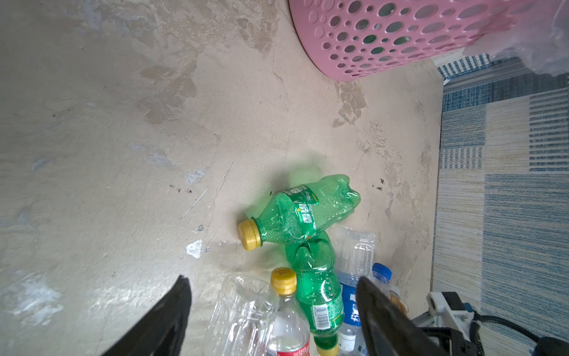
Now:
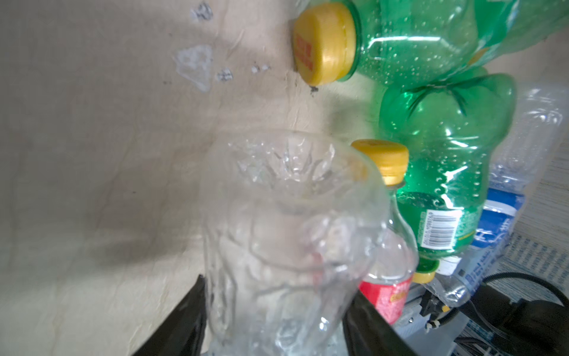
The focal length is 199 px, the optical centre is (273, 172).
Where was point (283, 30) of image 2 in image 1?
[234, 225]
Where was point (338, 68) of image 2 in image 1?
[254, 243]
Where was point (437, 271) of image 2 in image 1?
[342, 348]
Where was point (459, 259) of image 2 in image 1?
[353, 337]
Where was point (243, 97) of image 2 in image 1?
[214, 256]
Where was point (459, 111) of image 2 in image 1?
[310, 256]
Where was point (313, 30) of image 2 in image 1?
[244, 234]
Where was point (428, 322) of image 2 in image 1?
out of view
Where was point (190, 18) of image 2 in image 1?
[195, 231]
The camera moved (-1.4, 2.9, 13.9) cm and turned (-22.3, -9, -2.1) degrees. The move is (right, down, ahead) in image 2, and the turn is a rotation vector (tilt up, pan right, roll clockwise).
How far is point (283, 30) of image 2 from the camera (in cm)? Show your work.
Same point in image 1: (234, 225)
Lens distortion: small, but non-square pixels can throw off triangulation
Estimated depth ≈ 9.8 cm
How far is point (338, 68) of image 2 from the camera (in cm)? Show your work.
Same point in image 1: (254, 243)
Lens distortion: small, but non-square pixels can throw off triangulation
Estimated depth ≈ 8.5 cm
